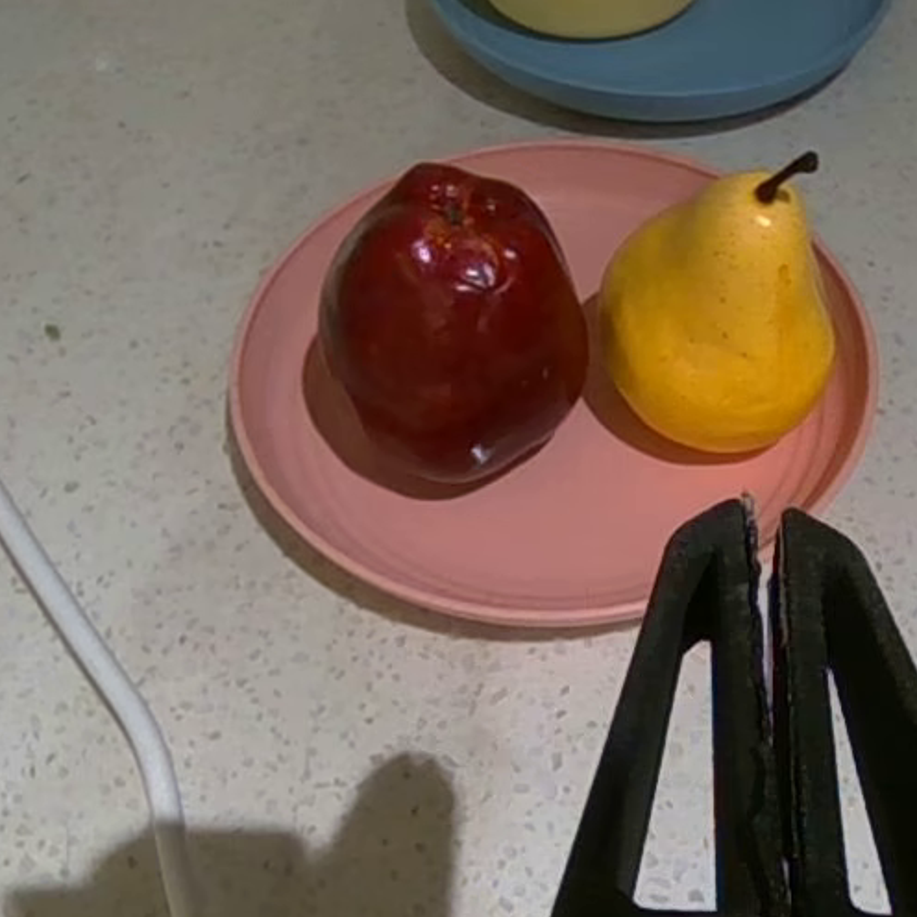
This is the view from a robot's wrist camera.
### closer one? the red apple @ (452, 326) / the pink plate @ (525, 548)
Looks like the red apple.

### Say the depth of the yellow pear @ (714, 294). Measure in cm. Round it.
That's 31 cm.

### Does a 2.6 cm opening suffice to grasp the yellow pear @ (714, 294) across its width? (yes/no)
No.

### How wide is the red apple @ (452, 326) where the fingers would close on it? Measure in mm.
64 mm, roughly.

